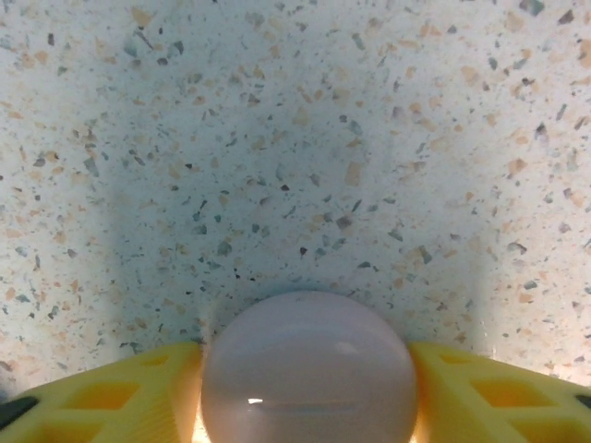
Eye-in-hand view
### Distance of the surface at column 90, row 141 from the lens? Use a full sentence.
The surface at column 90, row 141 has a depth from the camera of 8.1 centimeters.

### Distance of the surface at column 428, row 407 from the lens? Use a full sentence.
The surface at column 428, row 407 has a depth from the camera of 7.9 centimeters.

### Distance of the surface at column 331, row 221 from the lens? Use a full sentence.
The surface at column 331, row 221 has a depth from the camera of 8.5 centimeters.

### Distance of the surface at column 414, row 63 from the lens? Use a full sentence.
The surface at column 414, row 63 has a depth from the camera of 7.6 centimeters.

